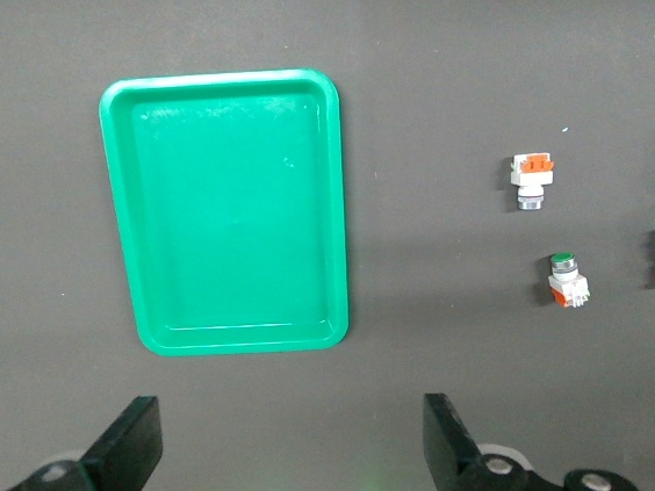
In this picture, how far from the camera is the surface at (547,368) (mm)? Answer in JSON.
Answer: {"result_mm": 606}
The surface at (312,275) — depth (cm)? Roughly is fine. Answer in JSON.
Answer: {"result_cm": 57}
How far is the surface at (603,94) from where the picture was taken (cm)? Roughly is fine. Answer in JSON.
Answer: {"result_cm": 52}
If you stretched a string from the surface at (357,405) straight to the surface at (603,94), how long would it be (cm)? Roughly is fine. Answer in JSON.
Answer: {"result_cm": 49}
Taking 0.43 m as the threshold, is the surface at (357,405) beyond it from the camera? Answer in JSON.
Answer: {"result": true}
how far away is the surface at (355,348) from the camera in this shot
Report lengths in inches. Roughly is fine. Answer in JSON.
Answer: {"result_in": 23}
